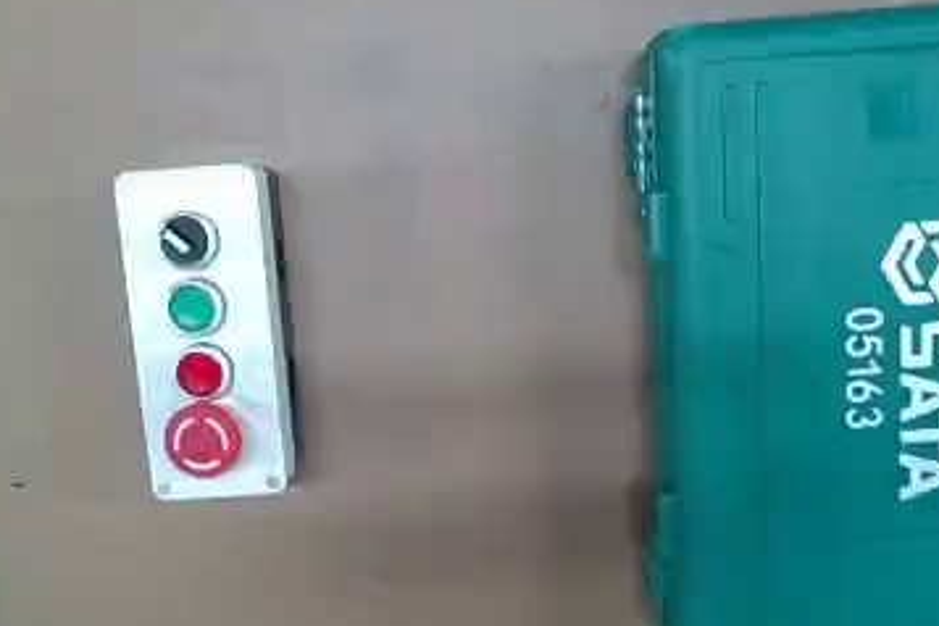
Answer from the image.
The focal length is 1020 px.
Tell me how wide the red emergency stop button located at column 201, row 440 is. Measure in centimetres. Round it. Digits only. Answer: 4
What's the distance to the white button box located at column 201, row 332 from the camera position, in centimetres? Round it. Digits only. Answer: 51
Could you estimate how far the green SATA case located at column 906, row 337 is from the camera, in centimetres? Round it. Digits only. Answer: 51
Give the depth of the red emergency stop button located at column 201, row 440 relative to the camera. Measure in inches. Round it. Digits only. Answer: 20
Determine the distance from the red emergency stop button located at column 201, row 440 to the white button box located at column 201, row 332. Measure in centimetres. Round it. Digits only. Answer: 5
